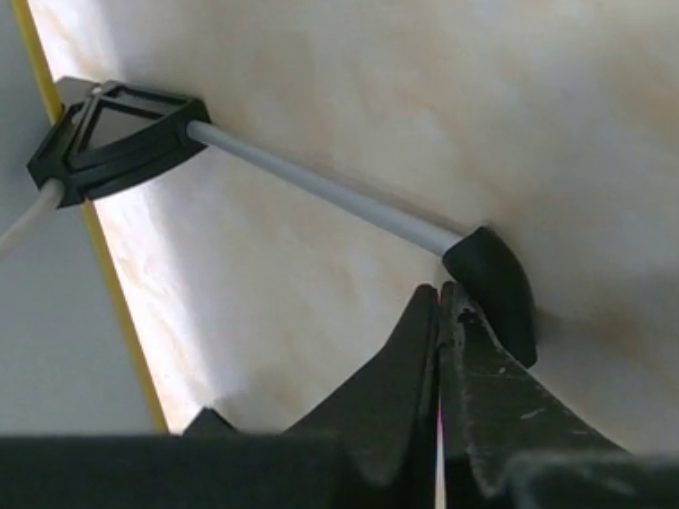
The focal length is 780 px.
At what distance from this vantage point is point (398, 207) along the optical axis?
15.3 cm

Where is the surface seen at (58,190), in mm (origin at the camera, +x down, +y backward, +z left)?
(-16, -199, 68)

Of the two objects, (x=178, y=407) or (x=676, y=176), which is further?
(x=178, y=407)

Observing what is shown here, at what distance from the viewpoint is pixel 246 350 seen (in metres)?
0.260

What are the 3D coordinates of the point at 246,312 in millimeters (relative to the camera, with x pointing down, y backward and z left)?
(17, -245, 28)

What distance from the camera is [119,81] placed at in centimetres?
23.8

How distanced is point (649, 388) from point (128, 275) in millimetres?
251

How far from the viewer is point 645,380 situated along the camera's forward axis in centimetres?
12.0

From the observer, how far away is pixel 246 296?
239 millimetres

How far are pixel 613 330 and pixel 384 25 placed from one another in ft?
0.209

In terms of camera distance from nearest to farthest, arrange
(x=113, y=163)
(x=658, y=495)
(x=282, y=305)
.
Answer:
1. (x=658, y=495)
2. (x=113, y=163)
3. (x=282, y=305)

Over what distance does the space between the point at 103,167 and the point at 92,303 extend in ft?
0.149

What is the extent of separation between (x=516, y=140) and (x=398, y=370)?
0.042m

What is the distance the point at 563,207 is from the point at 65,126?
13.8 cm

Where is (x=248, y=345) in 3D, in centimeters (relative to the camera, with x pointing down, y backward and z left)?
(2.9, -25.9, 2.9)

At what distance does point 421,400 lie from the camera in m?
0.091

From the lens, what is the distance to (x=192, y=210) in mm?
242

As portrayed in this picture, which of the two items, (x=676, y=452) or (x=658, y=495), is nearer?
(x=658, y=495)

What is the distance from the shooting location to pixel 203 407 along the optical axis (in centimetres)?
33.5

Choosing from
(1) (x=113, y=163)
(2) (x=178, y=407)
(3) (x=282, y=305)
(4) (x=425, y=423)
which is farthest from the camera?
(2) (x=178, y=407)

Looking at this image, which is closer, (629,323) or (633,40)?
(633,40)

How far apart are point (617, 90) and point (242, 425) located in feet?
0.772

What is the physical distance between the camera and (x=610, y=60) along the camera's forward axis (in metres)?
0.097
